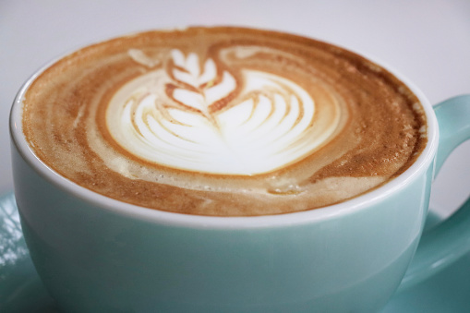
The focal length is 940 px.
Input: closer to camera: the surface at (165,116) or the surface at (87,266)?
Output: The surface at (87,266).
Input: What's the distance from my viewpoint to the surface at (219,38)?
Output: 303 millimetres.
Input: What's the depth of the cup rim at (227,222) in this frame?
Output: 203 millimetres.
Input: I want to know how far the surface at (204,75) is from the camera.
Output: 283 millimetres.
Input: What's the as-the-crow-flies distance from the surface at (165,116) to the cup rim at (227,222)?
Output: 58 millimetres.
